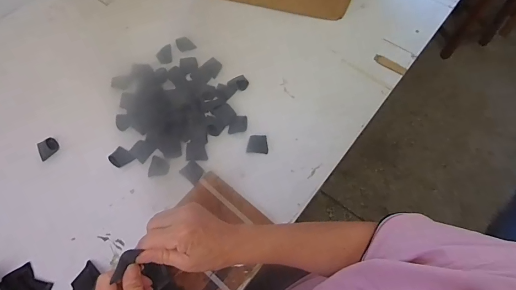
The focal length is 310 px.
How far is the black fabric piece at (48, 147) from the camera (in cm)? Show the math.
Edge pixels: (38, 153), (58, 143)
True size ≈ 4.5 cm
Apparent size = √((58 - 38)² + (153 - 143)²) = 22 px
Depth = focal length × true size / apparent size = 310 × 4.5 / 22 = 63.4 cm
